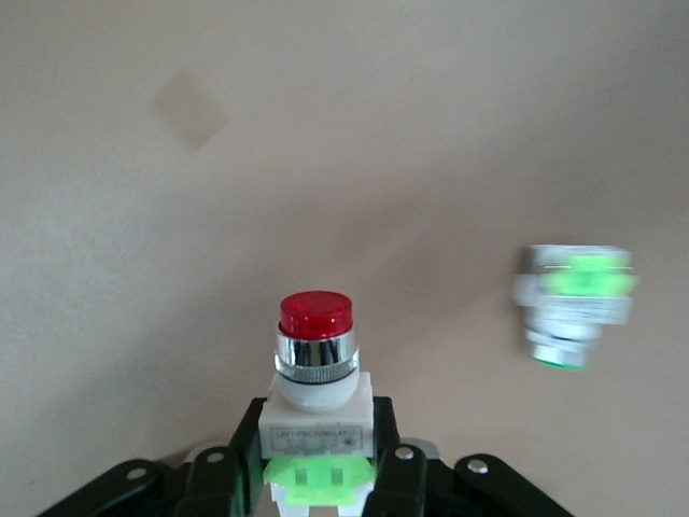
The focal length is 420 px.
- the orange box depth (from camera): orange box not visible
- camera-to-red button distance: 13.0 centimetres
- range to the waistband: waistband not found
